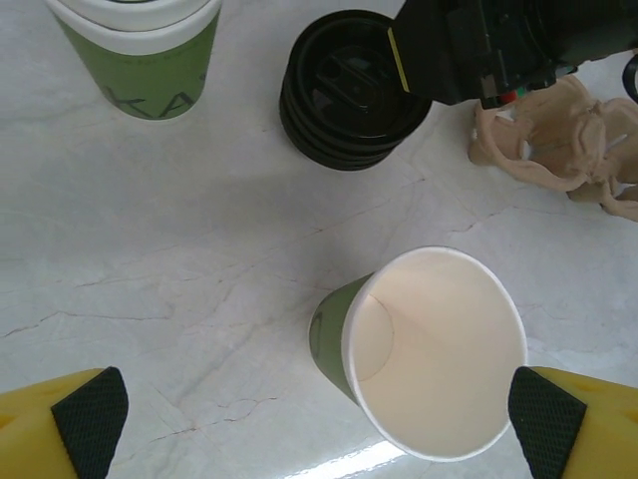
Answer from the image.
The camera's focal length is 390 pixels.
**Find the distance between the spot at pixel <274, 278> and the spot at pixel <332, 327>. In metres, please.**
0.081

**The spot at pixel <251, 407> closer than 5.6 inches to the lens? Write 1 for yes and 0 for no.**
0

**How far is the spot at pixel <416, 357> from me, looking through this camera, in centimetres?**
24.4

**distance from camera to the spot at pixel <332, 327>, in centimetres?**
18.9

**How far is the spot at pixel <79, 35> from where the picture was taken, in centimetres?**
15.9

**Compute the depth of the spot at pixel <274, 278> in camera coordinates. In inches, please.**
10.2

